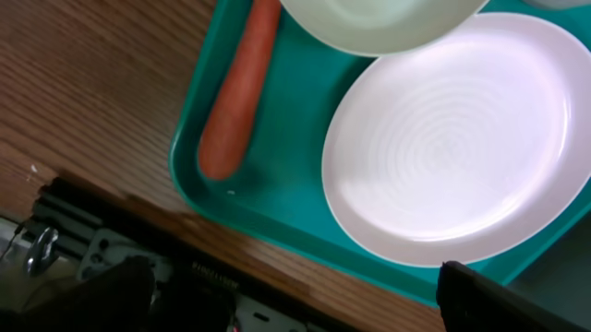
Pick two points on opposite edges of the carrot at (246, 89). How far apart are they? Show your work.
Actual size ≈ 2.5 cm
Edges: (223, 82), (260, 94)
Size in the image = √((260 − 223)² + (94 − 82)²) = 39 px
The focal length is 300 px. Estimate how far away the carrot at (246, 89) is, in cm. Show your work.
Distance from the camera = focal length × actual size ÷ size in the image = 300 × 2.5 ÷ 39 = 19.2 cm
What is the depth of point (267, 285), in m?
0.290
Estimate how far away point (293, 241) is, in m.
0.251
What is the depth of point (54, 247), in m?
0.245
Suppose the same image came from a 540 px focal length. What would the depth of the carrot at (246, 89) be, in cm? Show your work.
Distance from the camera = focal length × actual size ÷ size in the image = 540 × 2.5 ÷ 39 = 34.6 cm
